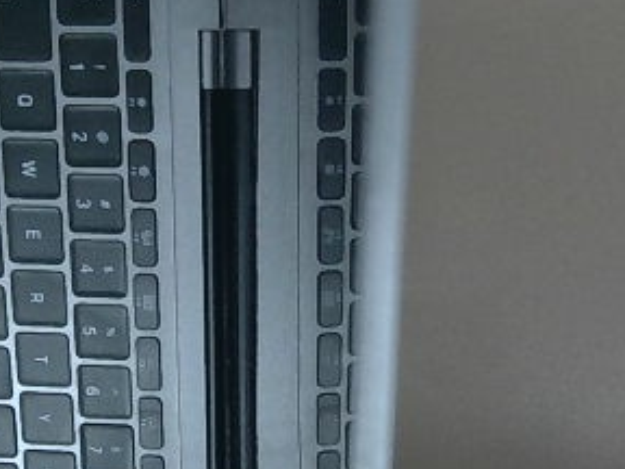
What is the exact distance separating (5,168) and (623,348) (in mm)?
193

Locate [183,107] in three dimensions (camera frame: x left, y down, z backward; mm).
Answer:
(36, -35, -285)

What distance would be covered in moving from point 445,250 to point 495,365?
1.58 inches

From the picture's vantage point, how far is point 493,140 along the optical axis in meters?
0.301

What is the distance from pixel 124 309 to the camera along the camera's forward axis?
0.293m

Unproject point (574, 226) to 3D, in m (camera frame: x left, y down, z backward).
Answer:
(-0.078, -0.002, -0.307)

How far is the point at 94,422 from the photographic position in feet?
0.982

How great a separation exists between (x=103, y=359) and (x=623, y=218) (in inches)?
6.32

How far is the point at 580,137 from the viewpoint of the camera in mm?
302

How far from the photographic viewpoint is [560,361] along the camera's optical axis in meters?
0.315

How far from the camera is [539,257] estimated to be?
1.010 feet

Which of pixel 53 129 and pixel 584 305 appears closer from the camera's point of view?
pixel 53 129

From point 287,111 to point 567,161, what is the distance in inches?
3.30

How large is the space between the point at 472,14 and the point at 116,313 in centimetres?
13.3

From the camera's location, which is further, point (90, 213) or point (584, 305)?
point (584, 305)

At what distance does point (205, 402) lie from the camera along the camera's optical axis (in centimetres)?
30.1

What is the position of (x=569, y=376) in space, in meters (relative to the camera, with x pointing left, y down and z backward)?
(-0.080, 0.044, -0.316)

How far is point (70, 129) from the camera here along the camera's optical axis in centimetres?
28.4

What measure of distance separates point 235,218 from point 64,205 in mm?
49

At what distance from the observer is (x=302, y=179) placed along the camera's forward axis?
293 millimetres
